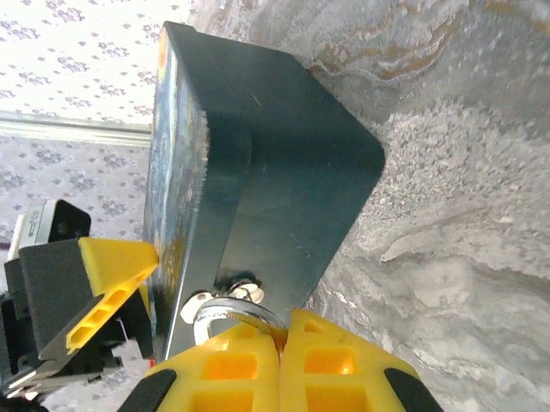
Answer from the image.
Between the padlock at x=230, y=308 and the spot at pixel x=63, y=168, the one lying at greater depth is the spot at pixel x=63, y=168.
Between the blue box at x=284, y=172 and the spot at pixel x=76, y=35, the more distant from the lens is the spot at pixel x=76, y=35.
The 3D distance between the blue box at x=284, y=172 and the padlock at x=230, y=308 comes to 5.1cm.
In camera coordinates, the spot at pixel x=169, y=295 has a depth of 15.5cm.
The distance between the camera and the spot at pixel x=70, y=162 comes out to 73.7cm.
The distance from the spot at pixel x=169, y=295 to the spot at pixel x=158, y=260 is 4.2cm.
The distance between the lens and the spot at pixel x=227, y=53 is 15.9cm.
The distance separating the spot at pixel x=76, y=35 and the spot at pixel x=227, y=53 is roughly 52.0cm.
